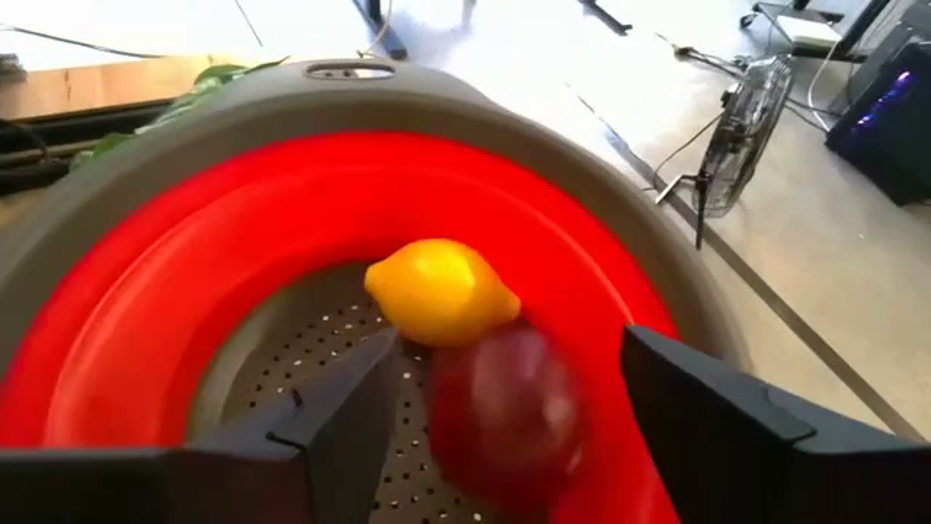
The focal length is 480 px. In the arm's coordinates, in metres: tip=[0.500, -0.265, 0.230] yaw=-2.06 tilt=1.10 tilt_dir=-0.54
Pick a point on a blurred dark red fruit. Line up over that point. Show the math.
Blurred dark red fruit: pixel (509, 401)
Going straight down, the gripper lands at: (484, 451)
Gap right in the image ~ 0.009 m
Gap up in the image ~ 0.016 m
Image right, in the arm's axes = (cos(yaw), sin(yaw)) = (cos(-2.06), sin(-2.06)) = (-0.470, -0.883)
Image up, in the arm's axes = (-sin(yaw), cos(yaw)) = (0.883, -0.470)
Move = gap right * image right + gap up * image up = 0.009 * (-0.470, -0.883) + 0.016 * (0.883, -0.470) = (0.010, -0.015) m
Goal = tip + move = (0.500, -0.265) + (0.010, -0.015) = (0.510, -0.280) m
Length of the move = sqrt(0.010**2 + (-0.015)**2) = 0.018 m
Lined up before moving (within 0.02 m)? 0.018 < 0.02, so yes
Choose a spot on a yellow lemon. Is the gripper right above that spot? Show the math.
Yellow lemon: pixel (438, 293)
Going straight down, the gripper lands at: (484, 451)
Gap right in the image ~ -0.019 m
Gap up in the image ~ 0.049 m
Image right, in the arm's axes = (cos(yaw), sin(yaw)) = (cos(-2.06), sin(-2.06)) = (-0.470, -0.883)
Image up, in the arm's axes = (-sin(yaw), cos(yaw)) = (0.883, -0.470)
Move = gap right * image right + gap up * image up = -0.019 * (-0.470, -0.883) + 0.049 * (0.883, -0.470) = (0.052, -0.006) m
Goal = tip + move = (0.500, -0.265) + (0.052, -0.006) = (0.552, -0.271) m
Length of the move = sqrt(0.052**2 + (-0.006)**2) = 0.052 m
Lined up (within 0.02 m)? 0.052 >= 0.02, so no
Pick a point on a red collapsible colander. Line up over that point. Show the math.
Red collapsible colander: pixel (133, 312)
Going straight down, the gripper lands at: (484, 451)
Gap right in the image ~ -0.111 m
Gap up in the image ~ 0.025 m
Image right, in the arm's axes = (cos(yaw), sin(yaw)) = (cos(-2.06), sin(-2.06)) = (-0.470, -0.883)
Image up, in the arm's axes = (-sin(yaw), cos(yaw)) = (0.883, -0.470)
Move = gap right * image right + gap up * image up = -0.111 * (-0.470, -0.883) + 0.025 * (0.883, -0.470) = (0.074, 0.086) m
Goal = tip + move = (0.500, -0.265) + (0.074, 0.086) = (0.574, -0.179) m
Length of the move = sqrt(0.074**2 + 0.086**2) = 0.113 m
Lined up before moving (within 0.02 m)? 0.113 >= 0.02, so no
